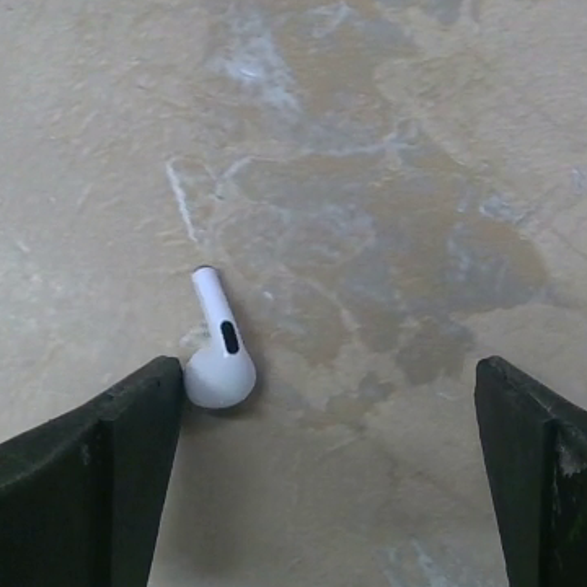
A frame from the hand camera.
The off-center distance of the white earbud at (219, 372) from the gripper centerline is 2.6 centimeters left.
